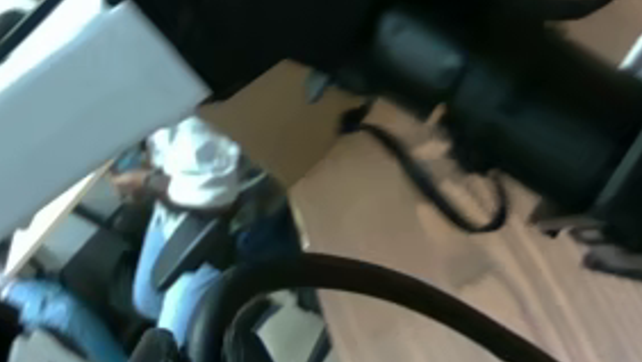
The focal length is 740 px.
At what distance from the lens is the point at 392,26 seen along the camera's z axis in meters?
0.26

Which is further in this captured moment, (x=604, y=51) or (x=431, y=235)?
(x=431, y=235)

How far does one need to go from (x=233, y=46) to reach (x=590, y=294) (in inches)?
16.67

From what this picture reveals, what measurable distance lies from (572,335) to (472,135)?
1.157ft

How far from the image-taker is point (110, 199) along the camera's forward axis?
252.7cm

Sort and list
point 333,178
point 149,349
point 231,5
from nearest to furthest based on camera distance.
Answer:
point 149,349 → point 231,5 → point 333,178

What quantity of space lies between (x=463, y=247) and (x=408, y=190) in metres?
0.12

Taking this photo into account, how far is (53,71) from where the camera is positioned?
24.1cm

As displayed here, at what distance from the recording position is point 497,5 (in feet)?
0.87

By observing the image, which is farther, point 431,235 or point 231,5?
point 431,235

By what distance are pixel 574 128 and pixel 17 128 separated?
19.1 cm

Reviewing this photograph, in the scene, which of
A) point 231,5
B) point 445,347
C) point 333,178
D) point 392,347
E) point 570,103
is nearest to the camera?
point 231,5

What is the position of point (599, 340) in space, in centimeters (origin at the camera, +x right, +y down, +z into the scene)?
(18.9, 10.7, 56.1)

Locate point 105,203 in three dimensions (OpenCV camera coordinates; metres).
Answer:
(-0.757, 0.081, 2.545)

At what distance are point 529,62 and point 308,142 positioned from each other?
2.293 feet

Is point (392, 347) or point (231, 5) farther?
point (392, 347)

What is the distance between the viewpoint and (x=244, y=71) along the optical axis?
0.25 meters

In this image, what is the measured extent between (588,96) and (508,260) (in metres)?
0.41

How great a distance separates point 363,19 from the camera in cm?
25.9

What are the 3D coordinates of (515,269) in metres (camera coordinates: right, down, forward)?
(0.155, 0.070, 0.646)

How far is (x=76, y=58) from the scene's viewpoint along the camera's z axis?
240mm

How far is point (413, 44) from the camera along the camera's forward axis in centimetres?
26.4

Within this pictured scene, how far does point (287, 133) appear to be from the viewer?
37.08 inches
